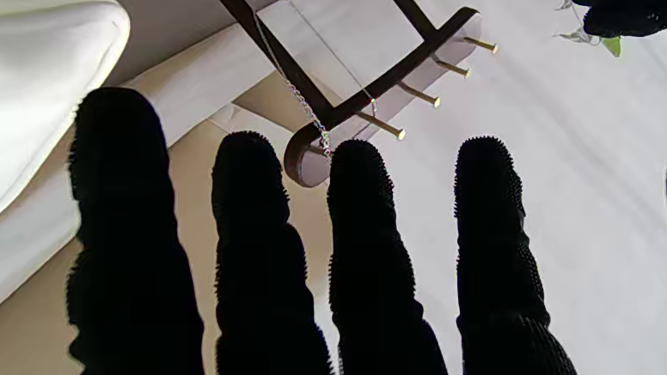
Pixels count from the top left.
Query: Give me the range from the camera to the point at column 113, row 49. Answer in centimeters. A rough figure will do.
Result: 15 centimeters.
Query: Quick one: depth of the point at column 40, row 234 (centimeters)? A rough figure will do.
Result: 43 centimeters.
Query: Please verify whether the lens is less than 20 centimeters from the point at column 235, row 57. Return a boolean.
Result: False
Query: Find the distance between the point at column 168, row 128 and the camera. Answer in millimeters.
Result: 483 millimeters.
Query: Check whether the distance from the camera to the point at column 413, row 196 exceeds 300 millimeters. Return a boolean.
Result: True
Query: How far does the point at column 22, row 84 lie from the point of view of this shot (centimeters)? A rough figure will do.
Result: 13 centimeters.
